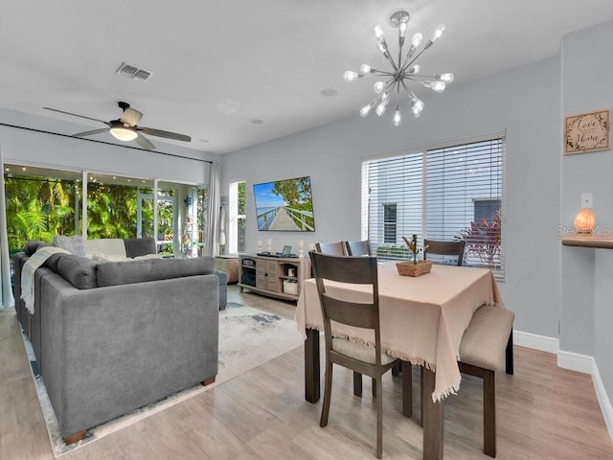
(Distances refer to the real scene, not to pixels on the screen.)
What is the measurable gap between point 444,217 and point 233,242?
4412 mm

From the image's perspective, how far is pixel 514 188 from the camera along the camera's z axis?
9.57 feet

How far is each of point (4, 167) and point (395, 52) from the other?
5.25 meters

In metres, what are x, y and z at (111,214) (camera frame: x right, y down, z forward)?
(-3.39, -0.27, 5.15)

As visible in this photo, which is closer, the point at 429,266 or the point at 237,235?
the point at 429,266

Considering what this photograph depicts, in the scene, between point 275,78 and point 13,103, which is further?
point 13,103

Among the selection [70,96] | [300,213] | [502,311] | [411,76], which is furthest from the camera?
[300,213]

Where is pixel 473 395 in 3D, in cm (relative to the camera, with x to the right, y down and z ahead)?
(115, 114, 204)

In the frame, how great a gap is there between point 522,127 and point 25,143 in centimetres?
624

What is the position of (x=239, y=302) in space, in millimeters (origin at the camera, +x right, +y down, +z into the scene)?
(-992, 1078, 4414)

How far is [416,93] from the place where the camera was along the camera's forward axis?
3480 mm

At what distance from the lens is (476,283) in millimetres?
1944

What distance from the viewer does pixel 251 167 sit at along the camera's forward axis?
579cm

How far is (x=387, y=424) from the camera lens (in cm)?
175

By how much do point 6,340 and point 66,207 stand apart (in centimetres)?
241

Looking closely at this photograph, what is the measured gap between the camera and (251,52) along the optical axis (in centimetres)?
264

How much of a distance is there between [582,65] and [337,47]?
6.44 feet

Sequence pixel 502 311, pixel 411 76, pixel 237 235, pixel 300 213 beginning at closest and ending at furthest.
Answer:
pixel 502 311
pixel 411 76
pixel 300 213
pixel 237 235

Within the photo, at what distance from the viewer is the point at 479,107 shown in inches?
123

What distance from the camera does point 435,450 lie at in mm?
1396

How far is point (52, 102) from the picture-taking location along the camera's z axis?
374cm

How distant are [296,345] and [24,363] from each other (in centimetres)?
230

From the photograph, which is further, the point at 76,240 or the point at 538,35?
the point at 76,240
